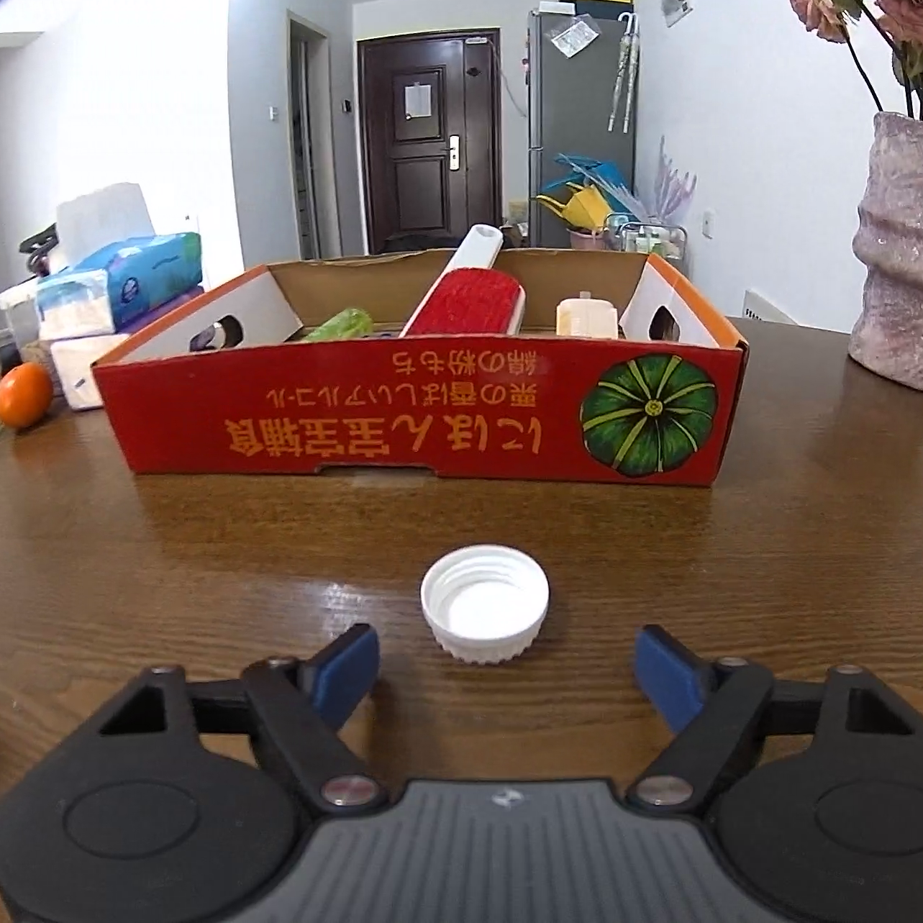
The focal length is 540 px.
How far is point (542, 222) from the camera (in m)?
2.563
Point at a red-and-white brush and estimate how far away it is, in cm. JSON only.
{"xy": [469, 294], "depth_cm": 27.5}
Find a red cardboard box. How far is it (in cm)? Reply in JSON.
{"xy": [422, 427], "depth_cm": 22.9}
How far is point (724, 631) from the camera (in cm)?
17.2
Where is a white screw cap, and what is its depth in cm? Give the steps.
Location: (485, 605)
Endpoints: (432, 630), (544, 573)
Apparent size = √((544 − 432)² + (630 − 573)²) = 126 px
True size ≈ 4.1 cm
Depth = focal length × true size / apparent size = 540 × 4.1 / 126 = 17.6 cm
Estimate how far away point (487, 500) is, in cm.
23.4
